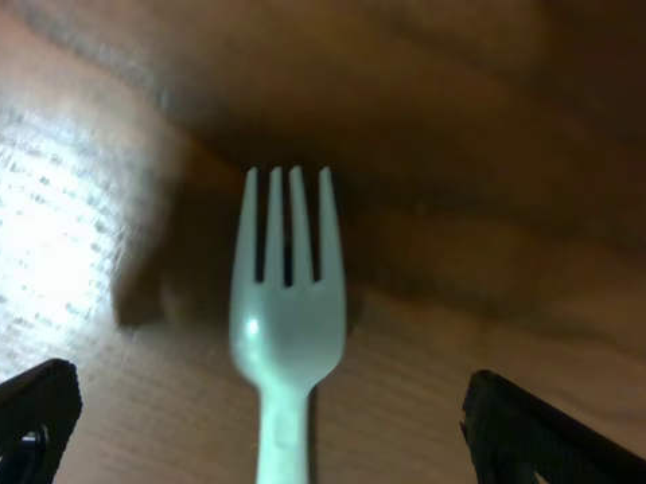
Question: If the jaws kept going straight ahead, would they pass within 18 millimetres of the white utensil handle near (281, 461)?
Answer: No.

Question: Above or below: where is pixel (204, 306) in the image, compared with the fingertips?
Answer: Pixel (204, 306) appears above the fingertips in the image.

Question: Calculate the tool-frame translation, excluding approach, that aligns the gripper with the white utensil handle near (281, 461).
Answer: Shift 4 millimetres to the right and 37 millimetres down.

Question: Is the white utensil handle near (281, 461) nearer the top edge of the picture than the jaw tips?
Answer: No.

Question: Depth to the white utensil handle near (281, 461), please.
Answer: The depth is 123 millimetres.

